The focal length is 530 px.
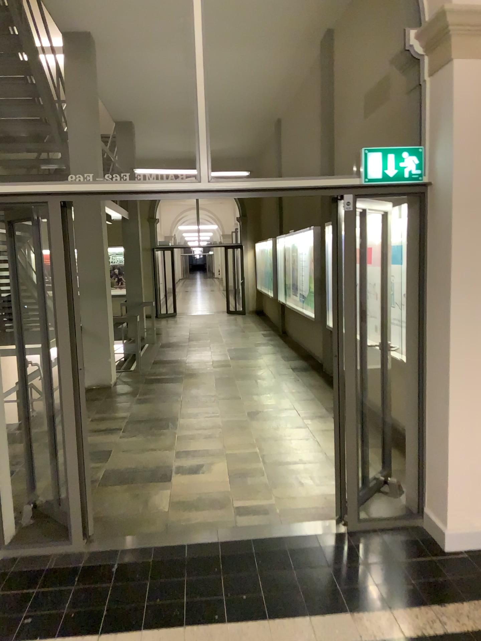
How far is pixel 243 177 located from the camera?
308cm

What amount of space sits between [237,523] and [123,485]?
1094mm

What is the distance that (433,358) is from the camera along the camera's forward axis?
10.3 feet

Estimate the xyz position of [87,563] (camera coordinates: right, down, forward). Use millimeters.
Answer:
(-877, 1446, 3068)

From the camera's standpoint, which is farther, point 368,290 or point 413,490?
point 413,490

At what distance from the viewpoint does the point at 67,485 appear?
3375 mm

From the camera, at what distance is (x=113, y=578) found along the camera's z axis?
292 cm

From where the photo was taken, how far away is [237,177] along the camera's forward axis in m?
3.10

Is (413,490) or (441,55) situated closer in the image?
(441,55)

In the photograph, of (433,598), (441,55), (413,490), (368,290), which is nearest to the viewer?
(433,598)

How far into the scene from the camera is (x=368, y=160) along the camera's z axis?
3094 millimetres

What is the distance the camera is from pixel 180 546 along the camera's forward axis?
324 centimetres

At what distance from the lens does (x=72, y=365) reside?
10.2 ft

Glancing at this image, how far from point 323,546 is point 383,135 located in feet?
9.16

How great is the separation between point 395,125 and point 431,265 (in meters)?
1.09

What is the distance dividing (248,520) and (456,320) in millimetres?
1858

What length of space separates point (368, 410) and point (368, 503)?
63 centimetres

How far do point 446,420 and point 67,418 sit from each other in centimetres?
222

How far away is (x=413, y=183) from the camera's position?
10.2 ft

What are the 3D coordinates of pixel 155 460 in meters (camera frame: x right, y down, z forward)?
(-0.73, 1.27, 4.59)

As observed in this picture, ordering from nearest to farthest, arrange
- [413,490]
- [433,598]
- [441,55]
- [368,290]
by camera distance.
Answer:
[433,598]
[441,55]
[368,290]
[413,490]

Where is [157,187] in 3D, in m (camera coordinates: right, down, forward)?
(-0.47, -0.72, 3.04)
